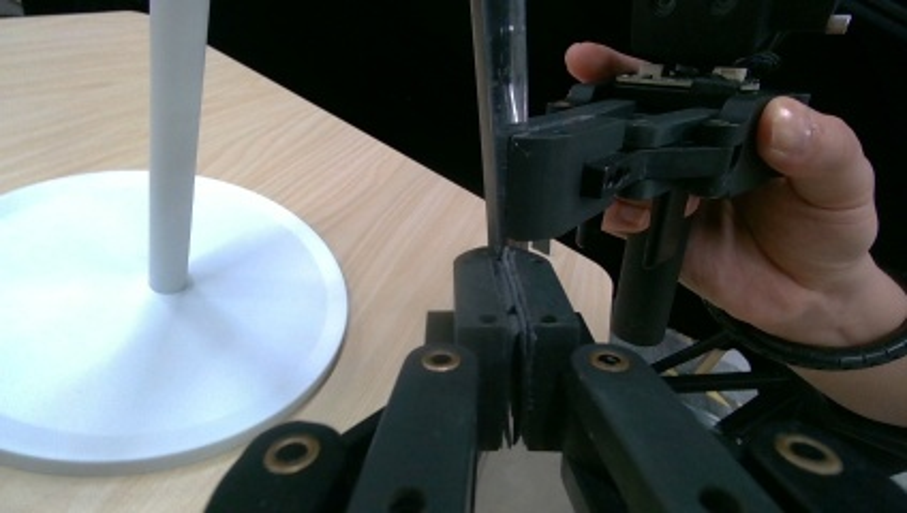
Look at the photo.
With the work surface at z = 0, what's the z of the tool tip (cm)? 17.0
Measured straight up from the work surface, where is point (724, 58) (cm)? 22.9
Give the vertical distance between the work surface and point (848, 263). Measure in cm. 18.9
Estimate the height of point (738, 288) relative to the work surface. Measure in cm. 15.7
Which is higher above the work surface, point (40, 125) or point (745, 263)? point (745, 263)
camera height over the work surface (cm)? 23.7
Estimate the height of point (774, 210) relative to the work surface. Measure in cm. 19.3
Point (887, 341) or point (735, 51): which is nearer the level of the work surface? point (887, 341)
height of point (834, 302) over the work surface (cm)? 16.8
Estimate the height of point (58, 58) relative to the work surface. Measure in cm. 0.0
